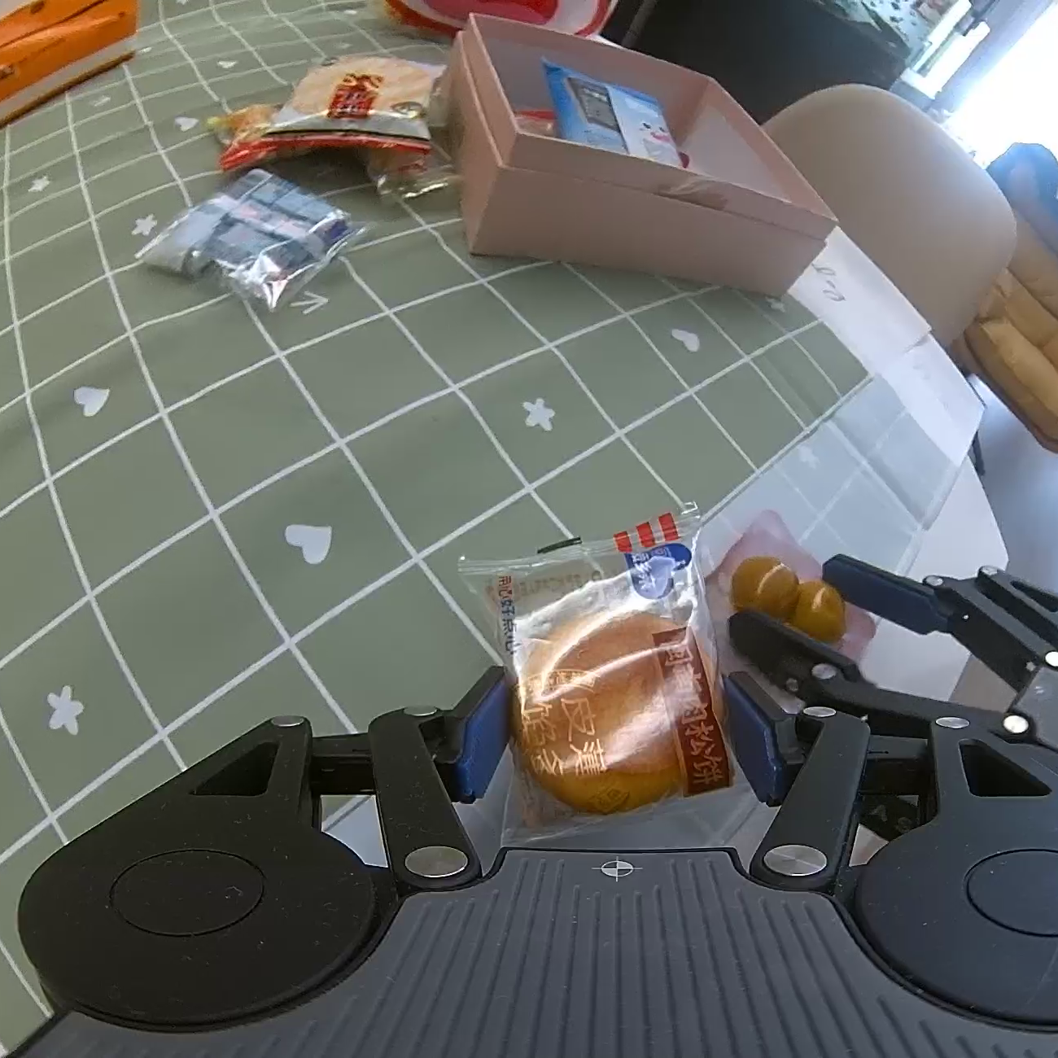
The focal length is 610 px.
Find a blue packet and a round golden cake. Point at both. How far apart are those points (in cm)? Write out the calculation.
Blue packet: at (605, 115), depth ≈ 29.0 cm
Round golden cake: at (605, 692), depth ≈ 13.8 cm
Difference across the image ≈ 27.8 cm
Depth difference = 29.0 - 13.8 = 15.2 cm
Distance = √(difference across the image² + depth difference²) = √(27.8² + 15.2²) = 31.7 cm
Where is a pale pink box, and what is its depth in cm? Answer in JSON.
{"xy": [736, 218], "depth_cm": 28.4}
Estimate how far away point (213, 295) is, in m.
0.195
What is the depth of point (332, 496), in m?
0.184
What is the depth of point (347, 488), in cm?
18.8
